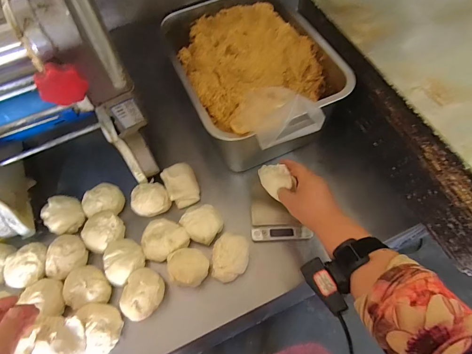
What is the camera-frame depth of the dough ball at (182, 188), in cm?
56.4
